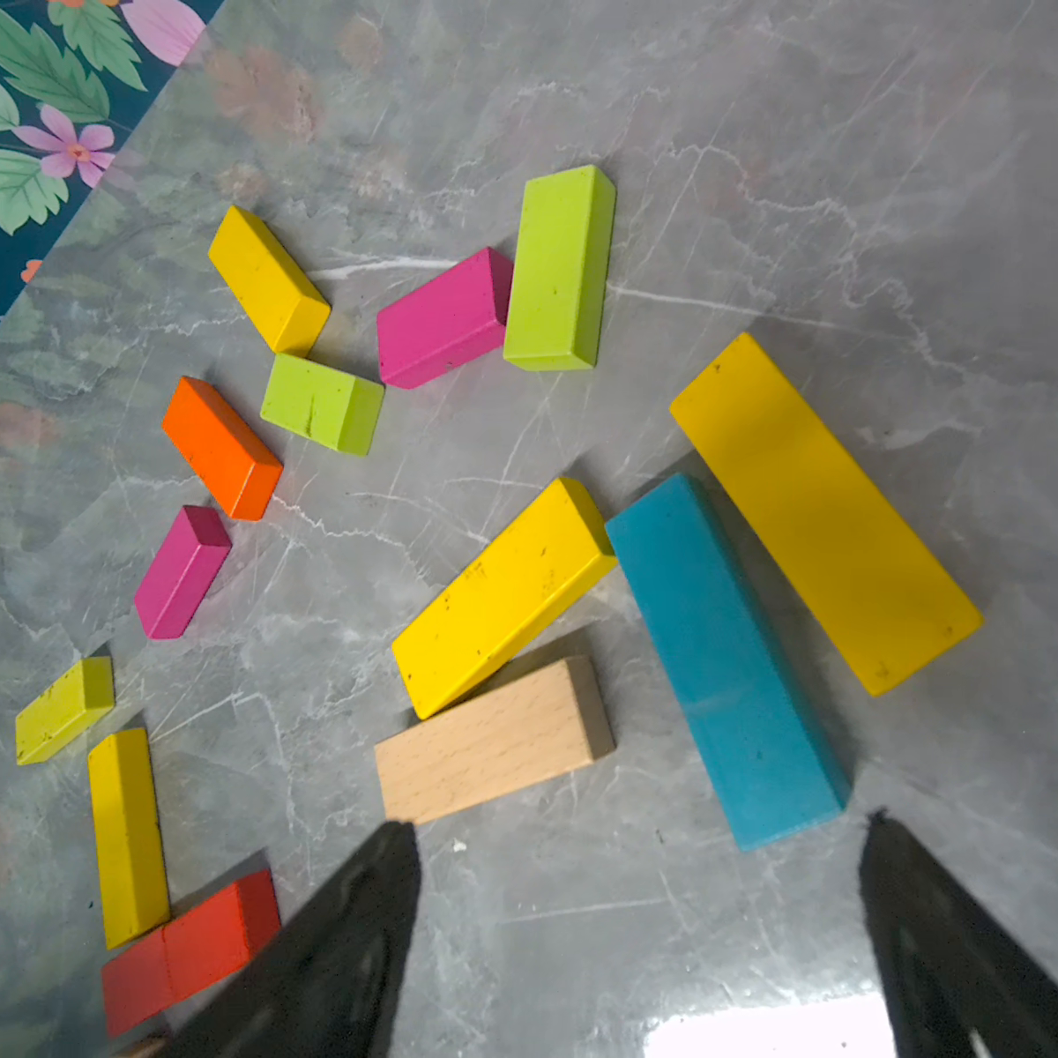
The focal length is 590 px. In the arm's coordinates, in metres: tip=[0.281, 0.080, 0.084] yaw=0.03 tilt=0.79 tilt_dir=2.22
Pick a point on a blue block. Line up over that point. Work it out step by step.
Blue block: pixel (723, 660)
Going straight down, the gripper lands at: (742, 772)
Gap right in the picture ≈ -0.004 m
Gap up in the picture ≈ 0.025 m
Picture right, in the arm's axes = (cos(yaw), sin(yaw)) = (cos(0.03), sin(0.03)) = (1.000, 0.030)
Picture up, in the arm's axes = (-sin(yaw), cos(yaw)) = (-0.030, 1.000)
Move = gap right × picture right + gap up × picture up = -0.004 × (1.000, 0.030) + 0.025 × (-0.030, 1.000) = (-0.005, 0.025) m
Target = tip + move = (0.281, 0.080) + (-0.005, 0.025) = (0.276, 0.105) m
Distance to move = √((-0.005)² + 0.025²) = 0.025 m
Lined up before moving (within 0.02 m)? 0.025 ≥ 0.02, so no
